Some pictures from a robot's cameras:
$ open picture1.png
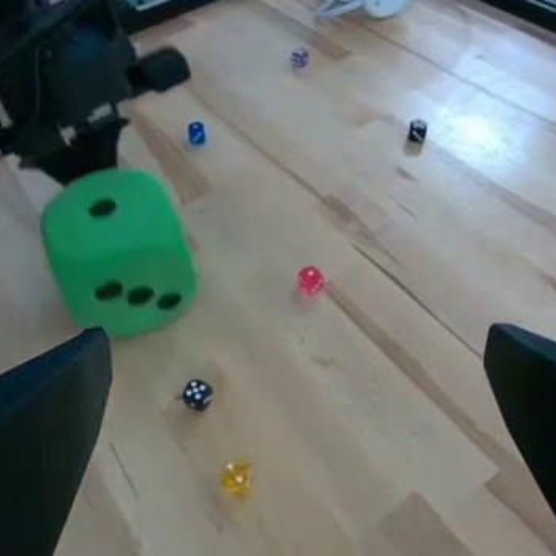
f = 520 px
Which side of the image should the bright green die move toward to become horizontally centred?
right
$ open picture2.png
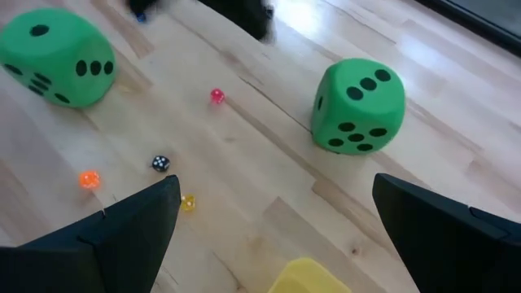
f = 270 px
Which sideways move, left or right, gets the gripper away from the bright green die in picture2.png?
left
